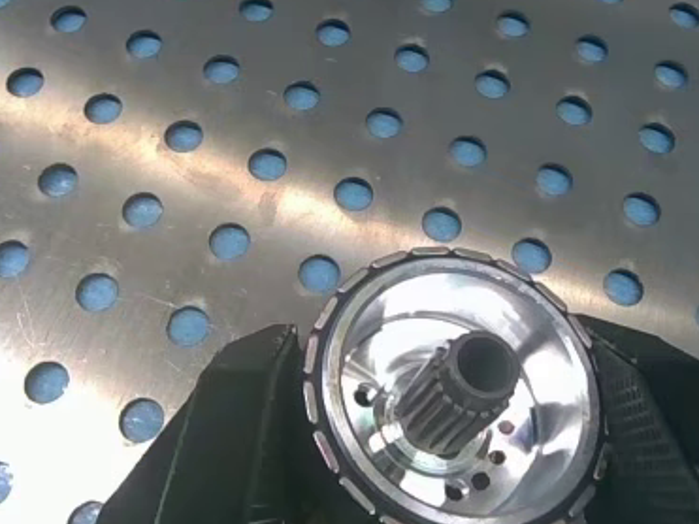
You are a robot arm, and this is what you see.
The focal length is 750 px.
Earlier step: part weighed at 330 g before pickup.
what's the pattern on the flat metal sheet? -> rows of round holes
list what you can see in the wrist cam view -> A shiny round metal part with a splined hollow shaft, black gripper fingers on either side of it, and a perforated metal sheet with blue showing through.
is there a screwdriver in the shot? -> No, there's no screwdriver in view.
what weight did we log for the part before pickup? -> It was logged at 330 g.
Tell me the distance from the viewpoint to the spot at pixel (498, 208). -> 138 mm.
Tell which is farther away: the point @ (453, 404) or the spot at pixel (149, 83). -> The spot at pixel (149, 83).
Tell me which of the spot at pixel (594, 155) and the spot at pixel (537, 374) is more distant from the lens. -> The spot at pixel (594, 155).
